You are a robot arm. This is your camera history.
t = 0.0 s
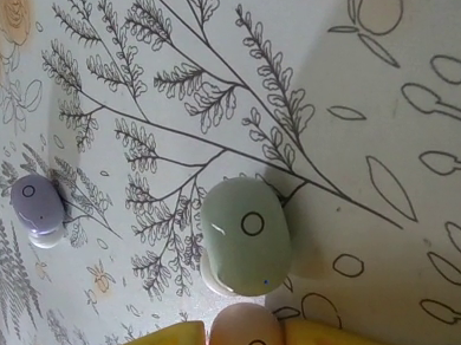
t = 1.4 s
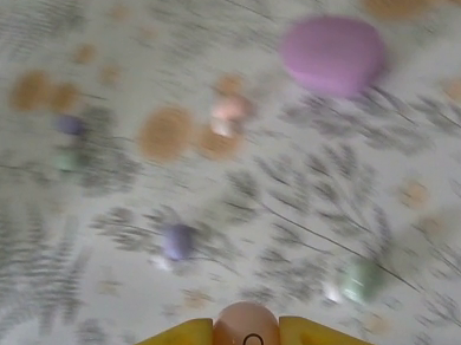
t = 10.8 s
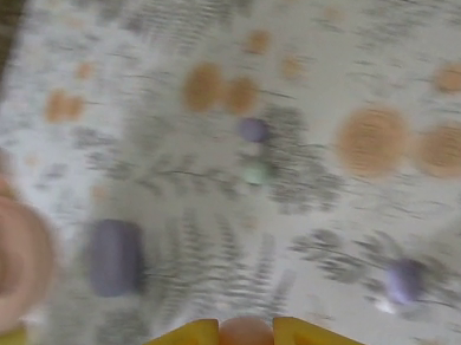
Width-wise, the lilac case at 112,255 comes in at 2 inches.
